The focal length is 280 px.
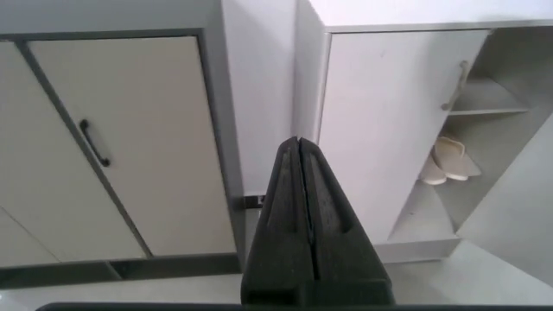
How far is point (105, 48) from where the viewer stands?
1.370 ft

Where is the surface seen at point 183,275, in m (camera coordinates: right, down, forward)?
(-0.296, 0.378, 0.904)

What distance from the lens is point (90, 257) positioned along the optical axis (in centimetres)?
77.6

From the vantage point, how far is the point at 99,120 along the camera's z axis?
0.50 metres

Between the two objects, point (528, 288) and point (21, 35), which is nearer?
point (21, 35)

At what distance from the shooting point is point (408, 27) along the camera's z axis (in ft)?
1.41

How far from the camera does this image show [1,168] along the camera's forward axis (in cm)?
54.2

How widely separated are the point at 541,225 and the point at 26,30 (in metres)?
1.11

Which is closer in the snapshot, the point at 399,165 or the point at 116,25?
the point at 116,25

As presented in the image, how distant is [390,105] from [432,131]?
4.87 inches

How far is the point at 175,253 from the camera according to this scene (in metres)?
0.81

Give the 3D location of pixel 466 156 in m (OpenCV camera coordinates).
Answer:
(0.548, -0.005, 0.793)

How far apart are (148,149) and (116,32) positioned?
221 mm

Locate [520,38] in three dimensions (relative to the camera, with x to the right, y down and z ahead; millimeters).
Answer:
(566, -276, 635)

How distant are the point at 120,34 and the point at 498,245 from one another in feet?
3.36

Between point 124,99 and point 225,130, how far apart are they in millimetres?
203

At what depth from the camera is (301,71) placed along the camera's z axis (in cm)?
63.2

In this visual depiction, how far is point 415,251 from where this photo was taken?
2.988ft

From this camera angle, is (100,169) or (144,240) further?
(144,240)

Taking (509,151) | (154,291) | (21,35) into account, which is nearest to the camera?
(21,35)

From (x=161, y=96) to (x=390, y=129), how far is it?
434 mm

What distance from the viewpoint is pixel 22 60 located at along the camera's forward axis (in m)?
0.41

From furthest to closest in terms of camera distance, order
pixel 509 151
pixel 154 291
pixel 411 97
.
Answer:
pixel 154 291 → pixel 509 151 → pixel 411 97
